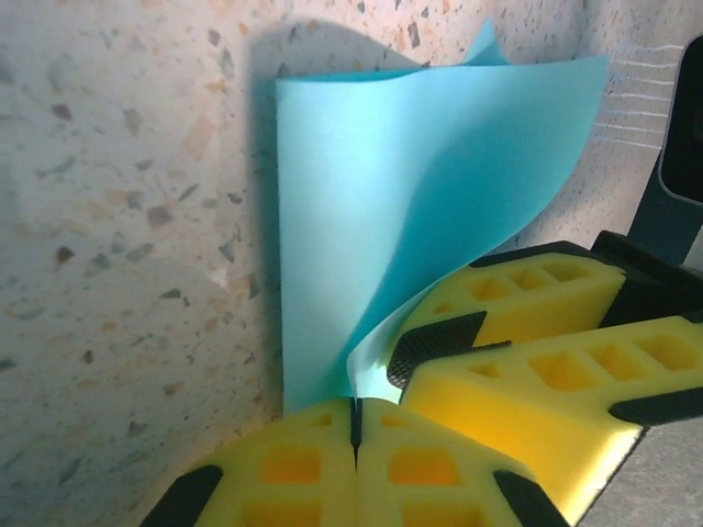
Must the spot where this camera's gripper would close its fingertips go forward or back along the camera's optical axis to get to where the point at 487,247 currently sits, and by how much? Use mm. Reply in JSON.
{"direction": "forward", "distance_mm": 24}

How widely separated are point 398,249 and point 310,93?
0.134 ft

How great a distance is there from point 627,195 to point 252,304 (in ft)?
1.346

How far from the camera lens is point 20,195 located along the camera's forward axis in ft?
0.142

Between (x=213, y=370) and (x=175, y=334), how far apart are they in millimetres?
12

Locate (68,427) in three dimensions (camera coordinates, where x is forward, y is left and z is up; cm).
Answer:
(5.5, 3.7, -2.2)

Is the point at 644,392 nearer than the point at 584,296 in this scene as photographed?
Yes

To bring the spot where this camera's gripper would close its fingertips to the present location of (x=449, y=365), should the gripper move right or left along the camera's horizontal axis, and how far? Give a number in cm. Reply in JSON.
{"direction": "right", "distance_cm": 1.8}

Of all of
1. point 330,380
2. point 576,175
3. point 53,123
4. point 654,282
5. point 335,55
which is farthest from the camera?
point 576,175

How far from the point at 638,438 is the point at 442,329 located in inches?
1.67

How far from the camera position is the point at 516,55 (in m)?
0.118

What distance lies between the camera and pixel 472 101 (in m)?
0.092

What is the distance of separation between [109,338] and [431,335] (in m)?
0.068

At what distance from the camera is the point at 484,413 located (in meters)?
0.080

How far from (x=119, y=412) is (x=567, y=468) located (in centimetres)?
7.4

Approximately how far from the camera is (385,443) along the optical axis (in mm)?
69

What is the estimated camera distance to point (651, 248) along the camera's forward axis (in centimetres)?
55.1

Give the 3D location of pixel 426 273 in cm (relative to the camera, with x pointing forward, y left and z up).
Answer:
(10.6, -1.9, -0.3)

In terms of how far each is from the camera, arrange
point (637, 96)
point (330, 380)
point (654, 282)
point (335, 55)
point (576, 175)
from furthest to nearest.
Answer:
point (637, 96)
point (576, 175)
point (654, 282)
point (330, 380)
point (335, 55)

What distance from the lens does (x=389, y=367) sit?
0.102m

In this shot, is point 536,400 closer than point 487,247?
Yes

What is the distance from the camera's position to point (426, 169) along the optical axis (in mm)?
90

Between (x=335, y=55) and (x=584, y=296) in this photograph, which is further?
(x=584, y=296)

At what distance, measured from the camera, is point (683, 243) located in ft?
1.729

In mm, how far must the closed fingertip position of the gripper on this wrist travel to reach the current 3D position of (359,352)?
14

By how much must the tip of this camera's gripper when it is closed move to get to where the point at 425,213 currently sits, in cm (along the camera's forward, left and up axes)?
(0.3, -1.5, 4.5)

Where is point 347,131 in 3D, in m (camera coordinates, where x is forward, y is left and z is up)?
(0.070, 0.001, 0.022)
